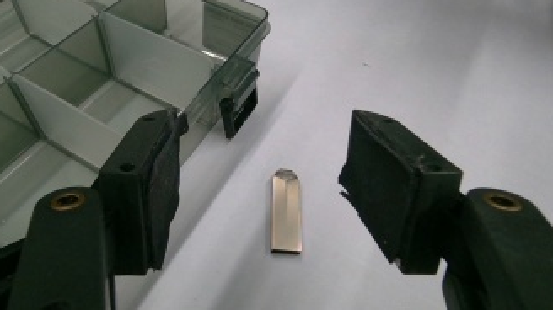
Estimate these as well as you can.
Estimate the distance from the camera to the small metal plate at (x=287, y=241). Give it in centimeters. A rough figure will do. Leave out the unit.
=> 15
